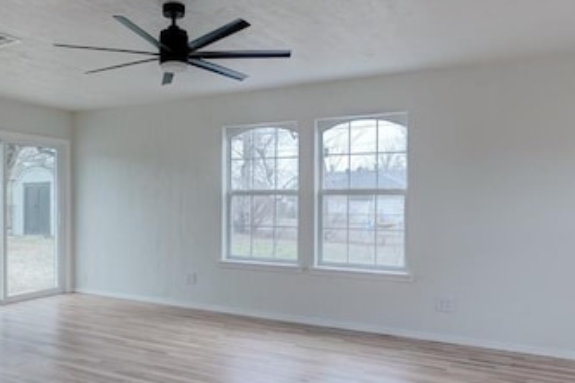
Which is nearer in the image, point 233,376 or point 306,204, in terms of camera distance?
point 233,376

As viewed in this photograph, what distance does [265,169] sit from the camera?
20.7 feet

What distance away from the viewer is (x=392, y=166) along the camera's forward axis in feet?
18.6

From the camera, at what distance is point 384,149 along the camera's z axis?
18.7 feet

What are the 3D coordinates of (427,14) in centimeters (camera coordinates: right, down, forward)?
(92, -120, 389)

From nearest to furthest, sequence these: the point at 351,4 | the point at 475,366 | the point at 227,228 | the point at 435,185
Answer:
the point at 351,4 → the point at 475,366 → the point at 435,185 → the point at 227,228

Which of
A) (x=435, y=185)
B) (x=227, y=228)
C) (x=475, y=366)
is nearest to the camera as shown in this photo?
(x=475, y=366)

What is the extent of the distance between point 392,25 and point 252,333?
3.12 m

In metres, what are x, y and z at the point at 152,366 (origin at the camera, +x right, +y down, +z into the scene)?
(-1.09, 1.41, 4.16)

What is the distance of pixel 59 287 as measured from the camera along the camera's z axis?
7.19m

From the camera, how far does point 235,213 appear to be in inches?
254

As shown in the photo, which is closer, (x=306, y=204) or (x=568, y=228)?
(x=568, y=228)

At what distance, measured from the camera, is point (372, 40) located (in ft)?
14.6

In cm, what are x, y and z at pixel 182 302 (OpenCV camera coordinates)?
(-134, 140, 661)

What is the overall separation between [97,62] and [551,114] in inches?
158

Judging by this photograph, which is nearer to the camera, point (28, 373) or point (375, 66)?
point (28, 373)

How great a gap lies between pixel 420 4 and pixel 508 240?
97.2 inches

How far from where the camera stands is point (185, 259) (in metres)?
6.60

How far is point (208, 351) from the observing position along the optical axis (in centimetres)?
467

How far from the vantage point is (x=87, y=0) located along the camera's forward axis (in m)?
3.31

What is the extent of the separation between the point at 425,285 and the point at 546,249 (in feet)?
3.49

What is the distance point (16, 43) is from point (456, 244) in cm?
428

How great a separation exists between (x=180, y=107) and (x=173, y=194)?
1087 mm
